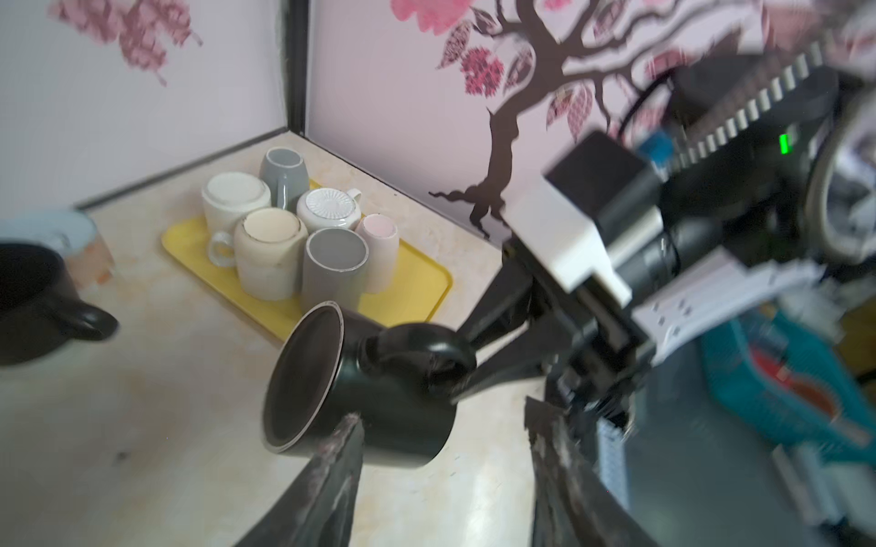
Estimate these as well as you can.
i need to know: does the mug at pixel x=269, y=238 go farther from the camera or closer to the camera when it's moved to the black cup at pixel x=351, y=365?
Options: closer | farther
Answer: closer
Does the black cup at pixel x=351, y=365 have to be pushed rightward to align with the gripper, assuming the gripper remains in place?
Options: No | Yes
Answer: Yes
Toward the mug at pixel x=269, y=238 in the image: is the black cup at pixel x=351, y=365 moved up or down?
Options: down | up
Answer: up
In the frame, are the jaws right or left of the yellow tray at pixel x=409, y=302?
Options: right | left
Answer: right
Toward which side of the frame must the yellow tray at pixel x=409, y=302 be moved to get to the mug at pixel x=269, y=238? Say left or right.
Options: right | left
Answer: left
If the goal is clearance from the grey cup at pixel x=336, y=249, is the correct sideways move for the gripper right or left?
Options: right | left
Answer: right
